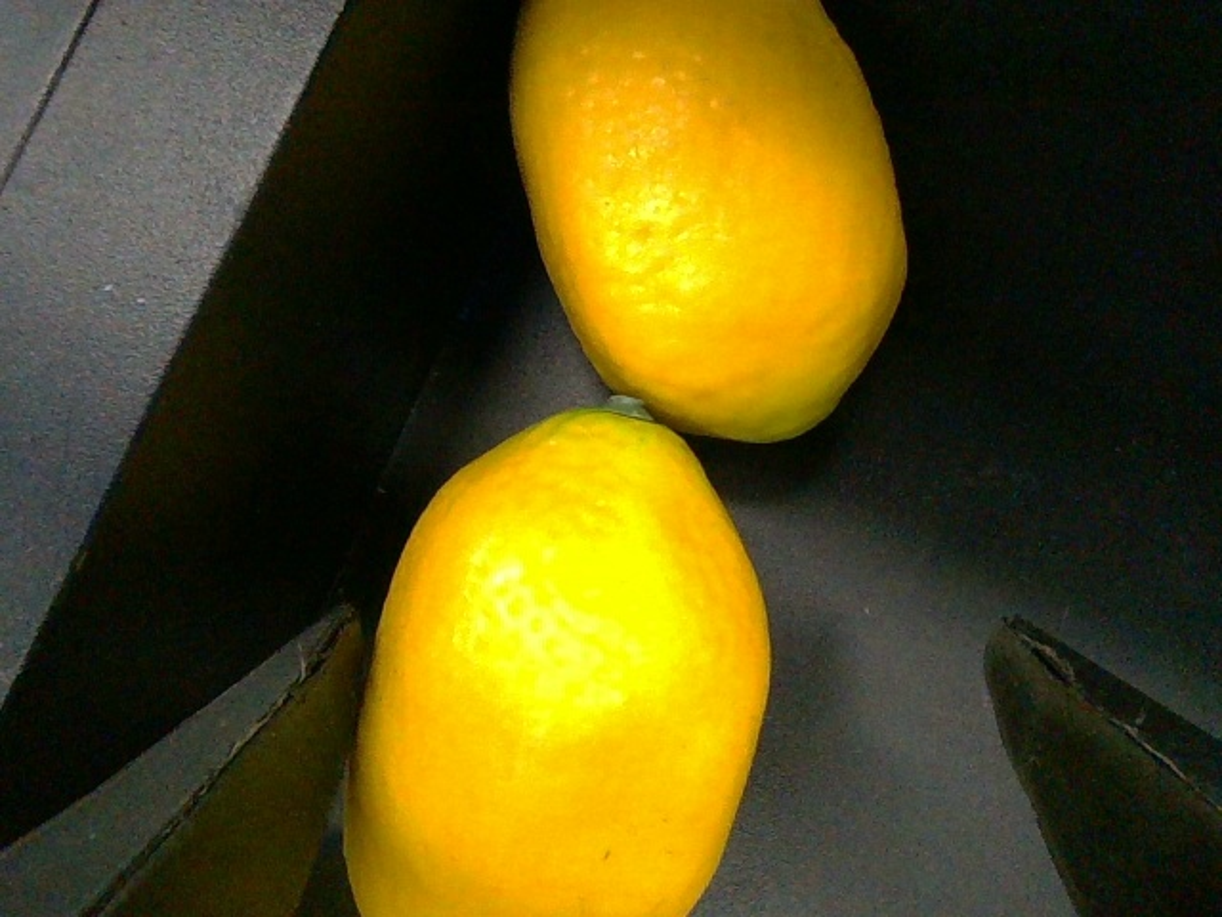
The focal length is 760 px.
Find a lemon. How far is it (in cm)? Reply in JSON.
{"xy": [562, 711], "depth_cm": 8.3}
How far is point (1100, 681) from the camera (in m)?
0.08
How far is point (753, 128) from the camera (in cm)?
9.8
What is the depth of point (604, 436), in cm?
10.1
